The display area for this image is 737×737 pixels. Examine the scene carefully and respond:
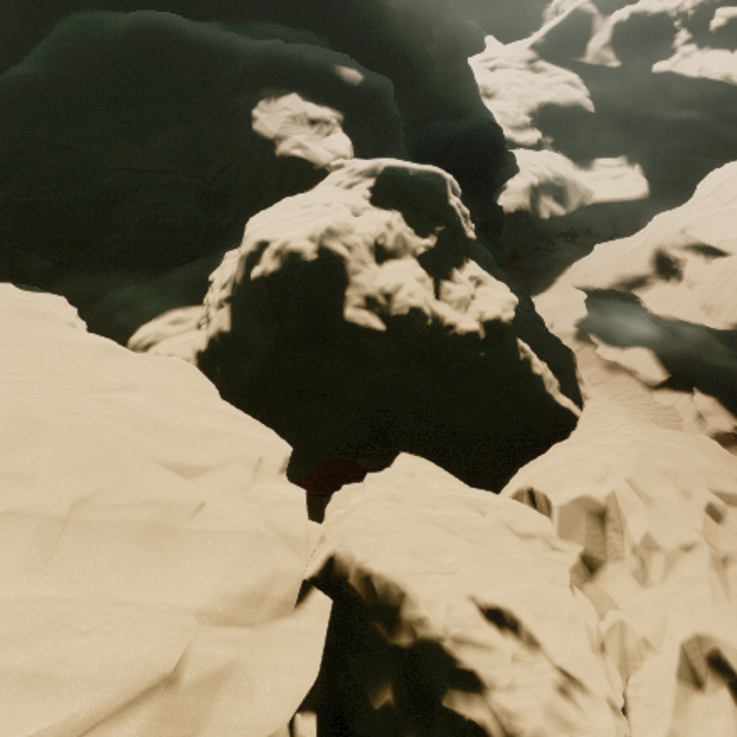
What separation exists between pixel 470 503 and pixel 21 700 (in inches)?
306

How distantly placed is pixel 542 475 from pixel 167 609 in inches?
355

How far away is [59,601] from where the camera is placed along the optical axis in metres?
6.63

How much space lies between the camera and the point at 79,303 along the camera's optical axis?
18.6m

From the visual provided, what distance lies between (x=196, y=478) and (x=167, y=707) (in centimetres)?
317

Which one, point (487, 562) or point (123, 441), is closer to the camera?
point (123, 441)

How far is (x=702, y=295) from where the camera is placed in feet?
75.3

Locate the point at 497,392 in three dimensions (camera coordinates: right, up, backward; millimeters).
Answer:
(4163, -754, -16933)

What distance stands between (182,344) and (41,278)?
11146 mm

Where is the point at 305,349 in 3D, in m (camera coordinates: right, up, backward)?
(-1.62, 0.54, -14.54)

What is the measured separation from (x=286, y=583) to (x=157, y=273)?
14.6m

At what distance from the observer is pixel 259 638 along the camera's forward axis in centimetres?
723

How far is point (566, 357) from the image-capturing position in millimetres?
19804

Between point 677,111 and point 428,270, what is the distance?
43158mm

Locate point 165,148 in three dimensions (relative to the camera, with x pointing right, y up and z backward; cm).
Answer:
(-760, 838, -2087)

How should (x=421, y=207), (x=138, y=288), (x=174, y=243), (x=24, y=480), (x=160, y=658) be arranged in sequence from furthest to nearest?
(x=174, y=243) → (x=138, y=288) → (x=421, y=207) → (x=24, y=480) → (x=160, y=658)

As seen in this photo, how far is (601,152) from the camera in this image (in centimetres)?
4763

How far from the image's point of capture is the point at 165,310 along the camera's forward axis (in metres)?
16.6

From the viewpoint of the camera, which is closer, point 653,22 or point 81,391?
point 81,391

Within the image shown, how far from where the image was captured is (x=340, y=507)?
1081 centimetres

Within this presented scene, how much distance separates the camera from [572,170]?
4301 centimetres

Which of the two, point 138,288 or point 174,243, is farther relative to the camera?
point 174,243

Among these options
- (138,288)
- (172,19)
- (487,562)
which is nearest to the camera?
(487,562)
